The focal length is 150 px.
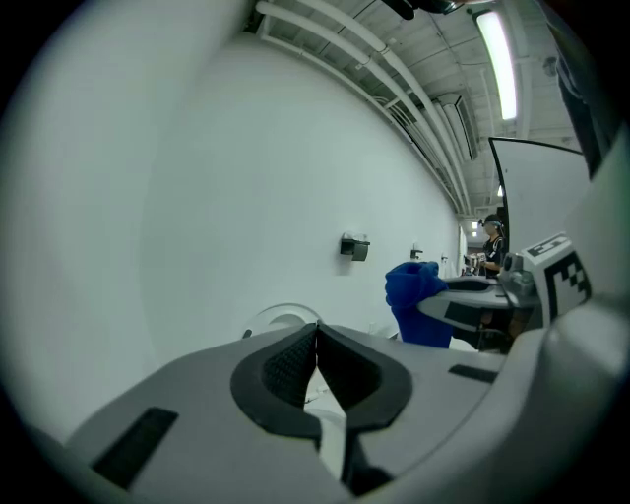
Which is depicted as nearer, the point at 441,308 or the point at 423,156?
the point at 441,308

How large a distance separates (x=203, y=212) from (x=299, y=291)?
577 millimetres

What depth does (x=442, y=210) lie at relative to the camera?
2198mm

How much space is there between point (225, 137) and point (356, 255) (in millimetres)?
909

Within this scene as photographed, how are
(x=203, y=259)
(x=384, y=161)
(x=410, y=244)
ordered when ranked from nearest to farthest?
1. (x=203, y=259)
2. (x=384, y=161)
3. (x=410, y=244)

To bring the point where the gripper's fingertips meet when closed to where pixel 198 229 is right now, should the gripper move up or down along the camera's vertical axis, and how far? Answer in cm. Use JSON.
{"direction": "up", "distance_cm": 14.0}

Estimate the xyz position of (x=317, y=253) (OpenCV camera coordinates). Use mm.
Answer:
(17, 8, 807)

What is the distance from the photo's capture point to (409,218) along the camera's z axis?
1414mm

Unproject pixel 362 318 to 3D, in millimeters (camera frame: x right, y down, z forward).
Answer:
(378, 520, 1075)

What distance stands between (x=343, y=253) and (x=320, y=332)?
826 mm

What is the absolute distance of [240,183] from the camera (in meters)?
0.567

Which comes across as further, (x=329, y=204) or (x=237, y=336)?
(x=329, y=204)

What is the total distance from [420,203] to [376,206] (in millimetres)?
1001

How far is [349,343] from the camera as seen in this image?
77 mm

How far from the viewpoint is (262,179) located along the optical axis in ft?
2.029

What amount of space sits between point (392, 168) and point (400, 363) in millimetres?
1577

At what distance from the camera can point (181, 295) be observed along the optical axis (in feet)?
1.531

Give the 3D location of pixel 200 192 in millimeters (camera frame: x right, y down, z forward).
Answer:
(-449, -235, 479)

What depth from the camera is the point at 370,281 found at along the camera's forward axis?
3.592 feet

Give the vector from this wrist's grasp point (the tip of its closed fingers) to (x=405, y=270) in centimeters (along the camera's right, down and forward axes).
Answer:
(8.9, -3.4, 3.5)

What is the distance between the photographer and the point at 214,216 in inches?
20.52

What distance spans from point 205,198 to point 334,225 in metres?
0.664

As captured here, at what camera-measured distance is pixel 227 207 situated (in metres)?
0.548

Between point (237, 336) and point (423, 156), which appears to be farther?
point (423, 156)

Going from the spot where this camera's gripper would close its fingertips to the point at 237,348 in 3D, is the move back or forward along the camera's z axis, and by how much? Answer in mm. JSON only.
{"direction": "back", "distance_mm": 42}

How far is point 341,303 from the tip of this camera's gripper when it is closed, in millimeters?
882

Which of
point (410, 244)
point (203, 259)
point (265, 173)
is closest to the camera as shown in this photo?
point (203, 259)
